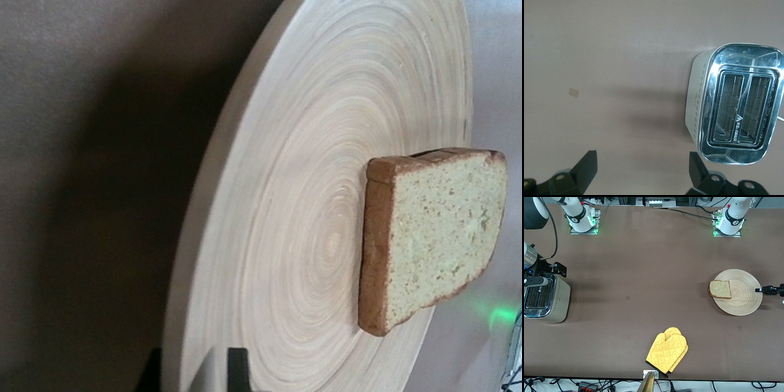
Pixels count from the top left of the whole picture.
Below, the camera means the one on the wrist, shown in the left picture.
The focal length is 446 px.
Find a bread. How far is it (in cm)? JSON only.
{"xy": [431, 237], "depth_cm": 28.4}
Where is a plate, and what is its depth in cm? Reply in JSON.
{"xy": [318, 214], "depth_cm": 22.1}
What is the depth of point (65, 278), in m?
0.15
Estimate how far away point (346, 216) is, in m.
0.25
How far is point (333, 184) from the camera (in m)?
0.23
